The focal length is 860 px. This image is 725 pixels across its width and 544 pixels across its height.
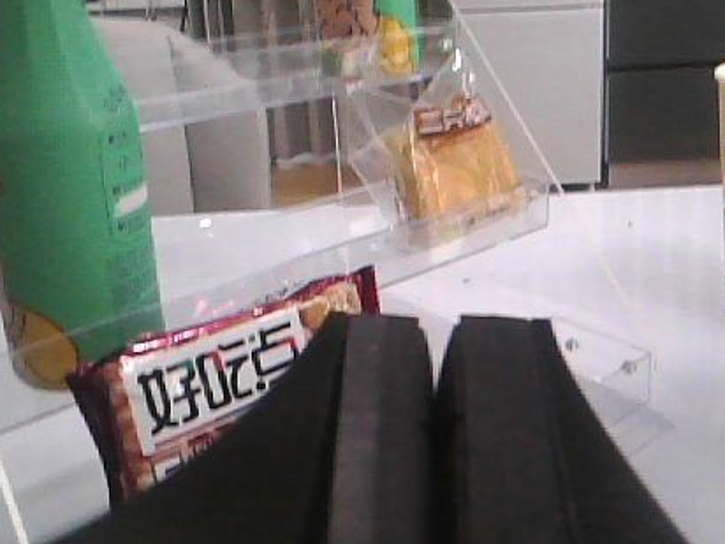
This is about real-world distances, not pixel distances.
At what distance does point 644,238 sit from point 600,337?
0.700 ft

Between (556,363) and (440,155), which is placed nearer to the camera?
(556,363)

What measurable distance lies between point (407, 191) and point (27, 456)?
270 millimetres

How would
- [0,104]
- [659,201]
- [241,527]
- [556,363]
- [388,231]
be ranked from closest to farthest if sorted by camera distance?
1. [241,527]
2. [556,363]
3. [0,104]
4. [388,231]
5. [659,201]

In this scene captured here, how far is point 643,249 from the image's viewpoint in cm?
76.1

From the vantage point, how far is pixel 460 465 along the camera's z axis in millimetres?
84

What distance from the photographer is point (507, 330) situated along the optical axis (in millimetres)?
110

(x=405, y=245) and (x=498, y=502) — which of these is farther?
(x=405, y=245)

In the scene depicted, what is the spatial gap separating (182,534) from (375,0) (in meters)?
0.487

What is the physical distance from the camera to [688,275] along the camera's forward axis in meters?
0.699

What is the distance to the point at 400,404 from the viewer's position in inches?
3.81

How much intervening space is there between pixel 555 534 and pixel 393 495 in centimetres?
1.5

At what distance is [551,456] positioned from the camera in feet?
0.280

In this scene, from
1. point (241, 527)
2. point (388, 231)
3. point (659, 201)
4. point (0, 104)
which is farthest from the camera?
point (659, 201)

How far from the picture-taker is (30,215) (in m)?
0.363

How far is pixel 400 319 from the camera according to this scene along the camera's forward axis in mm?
116

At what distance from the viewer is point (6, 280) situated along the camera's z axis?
37.8cm

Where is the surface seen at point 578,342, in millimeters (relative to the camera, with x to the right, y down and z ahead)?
(153, 50, 609)

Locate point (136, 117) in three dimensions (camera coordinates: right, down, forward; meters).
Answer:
(-0.098, -0.068, 0.381)

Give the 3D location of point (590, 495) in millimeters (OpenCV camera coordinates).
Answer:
(21, 20, 80)

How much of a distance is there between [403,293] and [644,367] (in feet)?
0.792

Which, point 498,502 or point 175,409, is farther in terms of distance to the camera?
point 175,409
